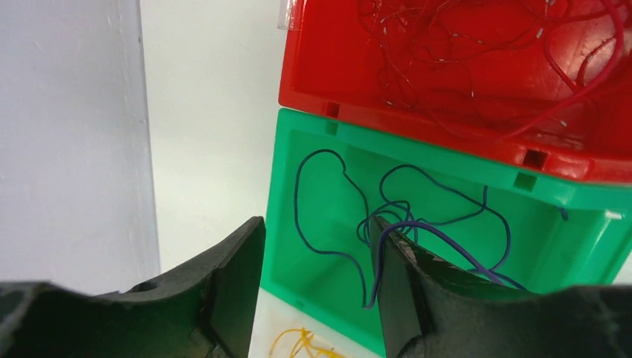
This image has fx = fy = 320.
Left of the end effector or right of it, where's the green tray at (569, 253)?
In the photo, the green tray is found to the right of the gripper.
